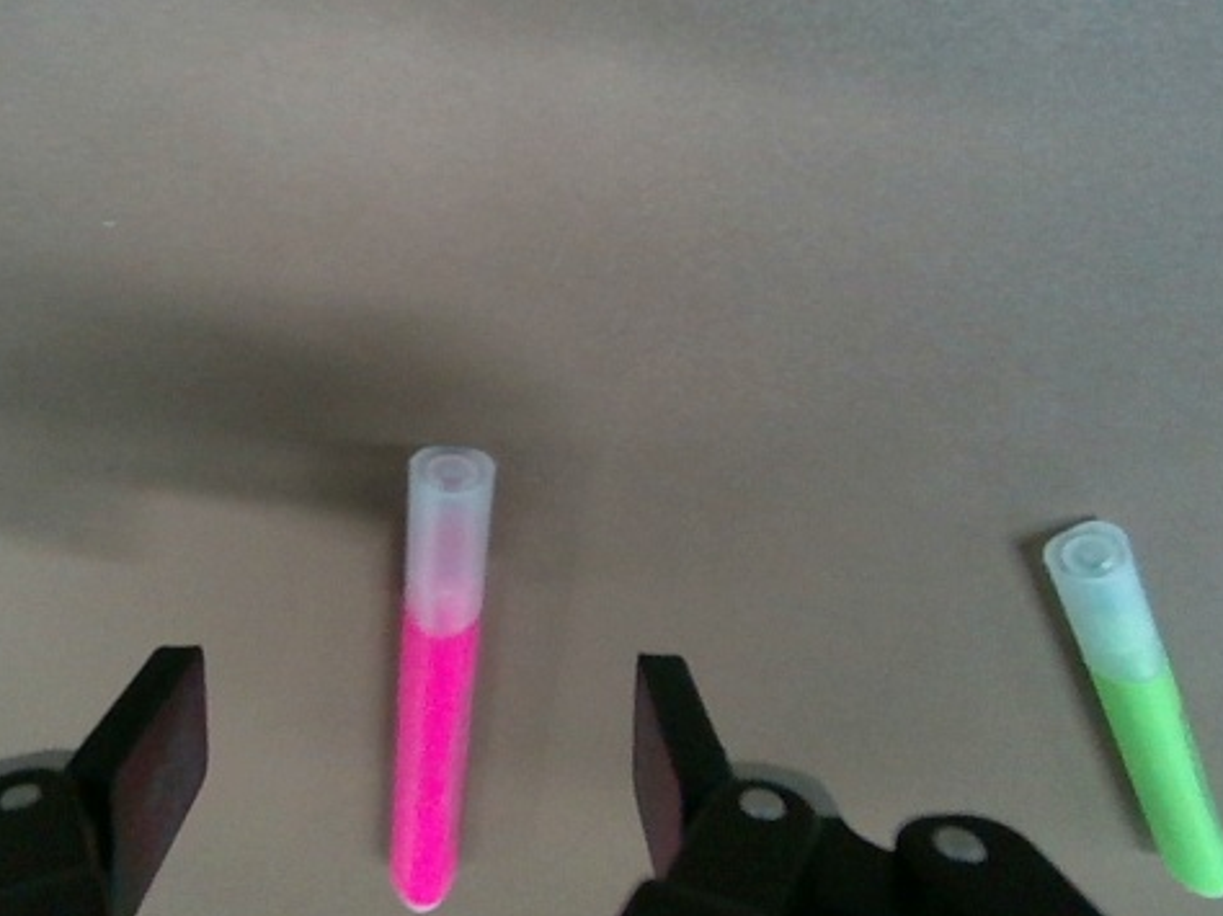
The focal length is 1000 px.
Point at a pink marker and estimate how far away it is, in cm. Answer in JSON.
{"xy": [452, 481], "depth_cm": 18.1}
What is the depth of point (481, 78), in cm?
14.7
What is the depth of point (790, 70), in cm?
14.8
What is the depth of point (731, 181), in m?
0.157
